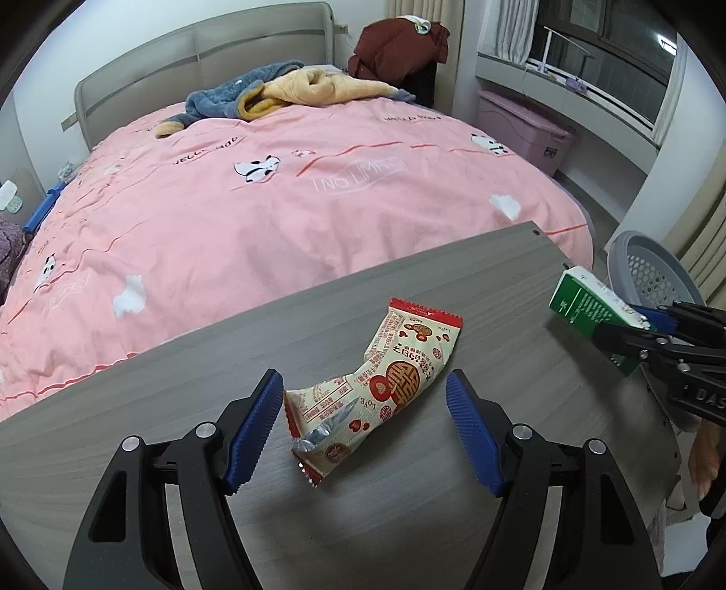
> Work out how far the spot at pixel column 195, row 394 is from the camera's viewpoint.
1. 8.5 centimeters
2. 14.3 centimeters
2.
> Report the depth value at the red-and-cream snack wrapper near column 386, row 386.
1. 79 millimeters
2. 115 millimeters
2.
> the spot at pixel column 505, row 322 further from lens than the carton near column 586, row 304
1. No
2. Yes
2.
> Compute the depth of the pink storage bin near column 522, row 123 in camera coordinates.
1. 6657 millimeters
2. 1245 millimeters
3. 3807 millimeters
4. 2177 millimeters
2.
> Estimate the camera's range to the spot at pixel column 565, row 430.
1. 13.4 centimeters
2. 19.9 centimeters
1.
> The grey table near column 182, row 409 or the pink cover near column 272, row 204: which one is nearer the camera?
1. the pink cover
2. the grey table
2.
